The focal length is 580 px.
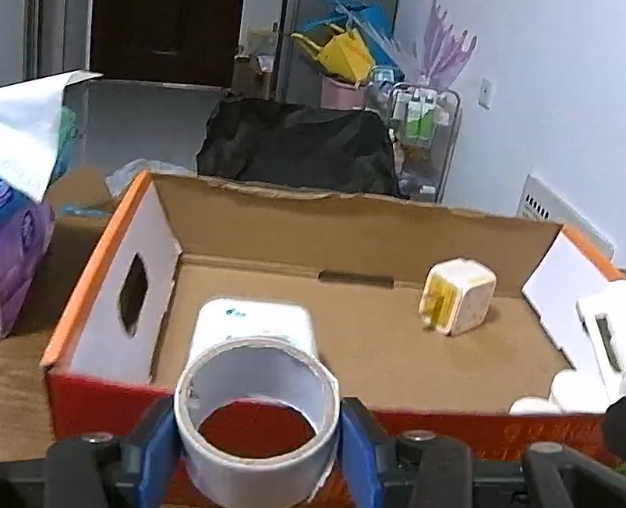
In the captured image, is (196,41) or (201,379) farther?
(196,41)

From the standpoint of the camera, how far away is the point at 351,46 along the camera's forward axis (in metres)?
2.434

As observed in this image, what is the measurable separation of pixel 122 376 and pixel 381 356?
16.9cm

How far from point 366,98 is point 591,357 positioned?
1897 millimetres

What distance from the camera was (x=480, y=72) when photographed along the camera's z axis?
1783mm

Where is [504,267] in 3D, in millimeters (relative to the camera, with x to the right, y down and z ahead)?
(154, 10, 452)

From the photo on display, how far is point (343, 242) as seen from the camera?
1.409 feet

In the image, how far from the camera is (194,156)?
115.05 inches

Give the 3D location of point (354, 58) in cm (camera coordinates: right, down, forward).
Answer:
(18.7, -84.0, 241.8)

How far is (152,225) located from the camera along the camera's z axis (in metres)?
0.369

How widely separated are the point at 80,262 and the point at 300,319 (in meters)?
0.193

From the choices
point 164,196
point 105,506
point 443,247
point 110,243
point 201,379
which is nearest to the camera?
point 105,506

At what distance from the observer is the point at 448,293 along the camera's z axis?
1.262 ft

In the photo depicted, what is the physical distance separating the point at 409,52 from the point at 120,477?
2620 mm

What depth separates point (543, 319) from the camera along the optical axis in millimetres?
427

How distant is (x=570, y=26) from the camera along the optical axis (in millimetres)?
1270

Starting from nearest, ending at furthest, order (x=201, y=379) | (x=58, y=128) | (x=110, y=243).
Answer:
1. (x=201, y=379)
2. (x=110, y=243)
3. (x=58, y=128)

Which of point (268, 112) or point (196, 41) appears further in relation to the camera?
point (196, 41)

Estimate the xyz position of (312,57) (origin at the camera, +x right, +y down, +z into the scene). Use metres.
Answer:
(0.007, -0.924, 2.638)

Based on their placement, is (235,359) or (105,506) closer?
(105,506)

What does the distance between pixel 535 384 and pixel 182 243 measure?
266mm

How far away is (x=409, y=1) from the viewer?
253.9 cm

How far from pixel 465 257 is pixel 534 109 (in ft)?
3.887
